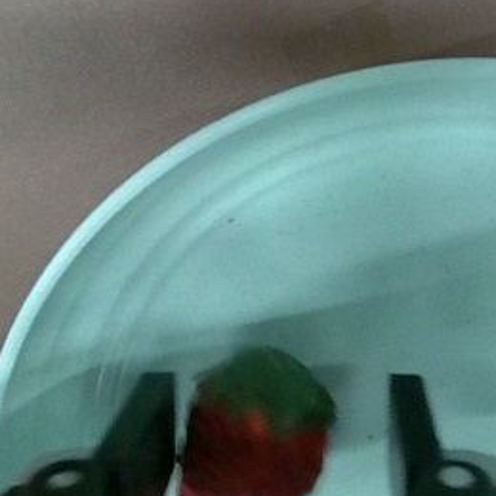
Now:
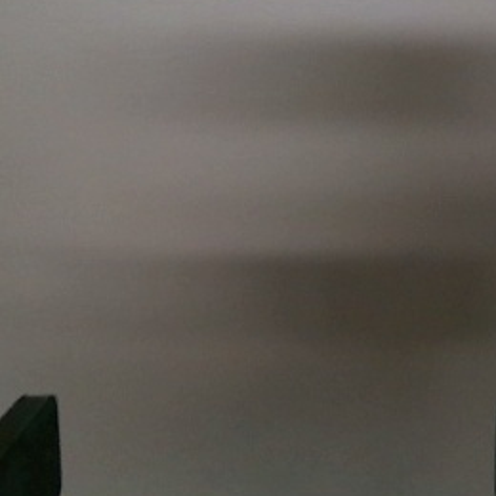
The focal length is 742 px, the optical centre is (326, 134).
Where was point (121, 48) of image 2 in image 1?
out of view
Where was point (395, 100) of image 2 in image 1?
out of view
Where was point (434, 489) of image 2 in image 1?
out of view
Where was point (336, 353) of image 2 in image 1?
out of view
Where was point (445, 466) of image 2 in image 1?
out of view
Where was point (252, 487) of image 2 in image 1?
out of view
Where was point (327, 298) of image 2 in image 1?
out of view
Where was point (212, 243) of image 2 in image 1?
out of view
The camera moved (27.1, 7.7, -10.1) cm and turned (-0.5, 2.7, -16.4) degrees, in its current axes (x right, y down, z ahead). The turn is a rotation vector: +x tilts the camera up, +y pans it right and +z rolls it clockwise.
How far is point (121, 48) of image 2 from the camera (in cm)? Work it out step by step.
Match in image 1: out of view, so can't triangulate
Depth ≈ 25.8 cm
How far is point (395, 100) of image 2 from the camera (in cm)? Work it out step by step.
Match in image 1: out of view, so can't triangulate
Depth ≈ 25.8 cm
